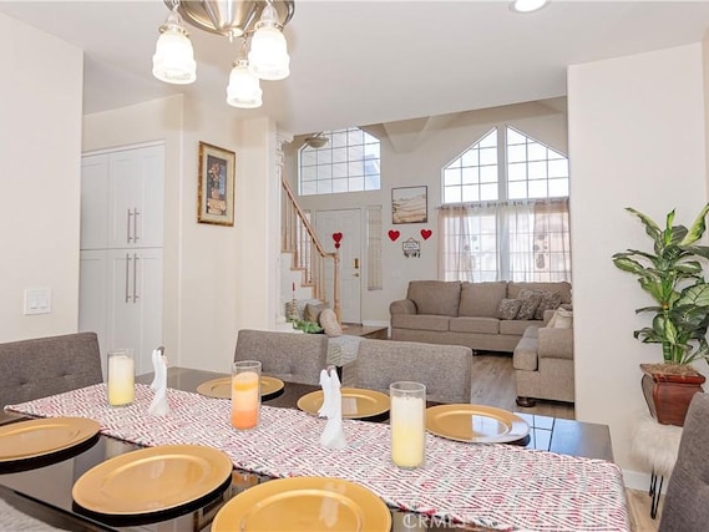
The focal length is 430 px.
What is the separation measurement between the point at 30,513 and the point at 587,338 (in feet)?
8.52

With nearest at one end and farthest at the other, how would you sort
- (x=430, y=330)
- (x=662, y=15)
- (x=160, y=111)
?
(x=662, y=15)
(x=160, y=111)
(x=430, y=330)

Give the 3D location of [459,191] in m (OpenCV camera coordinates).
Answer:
(1.78, -1.28, 7.33)

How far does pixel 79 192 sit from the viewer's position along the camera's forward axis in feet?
7.56

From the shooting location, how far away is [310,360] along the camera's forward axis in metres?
1.81

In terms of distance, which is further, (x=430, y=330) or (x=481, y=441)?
(x=430, y=330)

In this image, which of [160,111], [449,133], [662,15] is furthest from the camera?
[449,133]

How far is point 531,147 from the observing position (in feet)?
22.4

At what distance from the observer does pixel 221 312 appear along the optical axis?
3.26 metres

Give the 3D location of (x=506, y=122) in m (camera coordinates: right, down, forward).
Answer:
(2.46, -2.32, 6.97)

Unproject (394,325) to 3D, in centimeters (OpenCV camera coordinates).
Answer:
(60, 90, 646)

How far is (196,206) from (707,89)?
309 centimetres

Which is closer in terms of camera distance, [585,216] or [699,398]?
[699,398]

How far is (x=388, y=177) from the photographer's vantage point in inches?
309

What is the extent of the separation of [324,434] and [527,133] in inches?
273

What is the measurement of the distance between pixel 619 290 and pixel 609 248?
246 mm

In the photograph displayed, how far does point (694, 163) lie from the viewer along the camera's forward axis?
2.31 m

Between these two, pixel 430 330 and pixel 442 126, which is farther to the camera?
pixel 442 126

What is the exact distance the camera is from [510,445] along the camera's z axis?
1051mm

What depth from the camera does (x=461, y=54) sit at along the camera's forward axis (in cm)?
232

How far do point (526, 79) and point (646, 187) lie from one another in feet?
3.11

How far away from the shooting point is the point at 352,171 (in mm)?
8265

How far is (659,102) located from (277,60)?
7.39 feet
